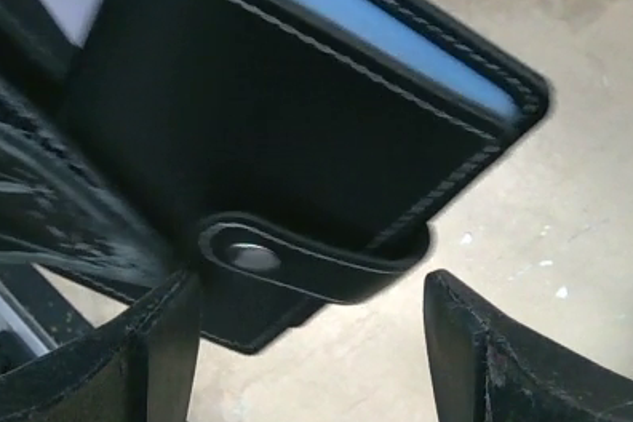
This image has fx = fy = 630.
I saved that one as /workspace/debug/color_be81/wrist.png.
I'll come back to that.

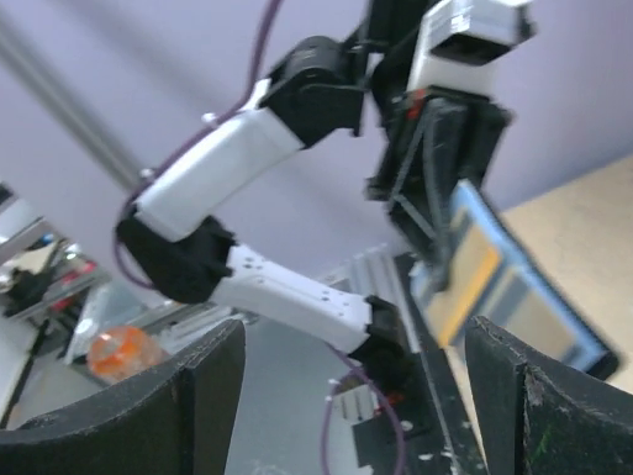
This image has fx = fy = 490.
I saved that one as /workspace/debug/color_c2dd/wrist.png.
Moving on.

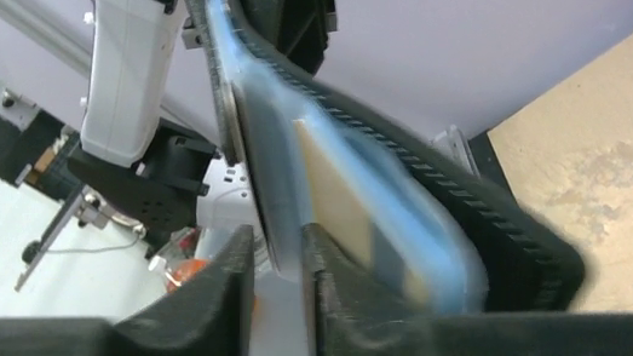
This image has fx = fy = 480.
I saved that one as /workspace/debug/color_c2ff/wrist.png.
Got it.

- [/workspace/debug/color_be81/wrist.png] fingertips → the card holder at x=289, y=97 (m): 0.06
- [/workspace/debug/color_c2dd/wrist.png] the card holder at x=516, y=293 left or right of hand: right
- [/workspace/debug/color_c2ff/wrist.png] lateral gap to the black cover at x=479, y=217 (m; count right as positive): 0.05
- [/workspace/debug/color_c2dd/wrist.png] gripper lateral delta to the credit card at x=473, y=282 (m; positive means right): 0.07
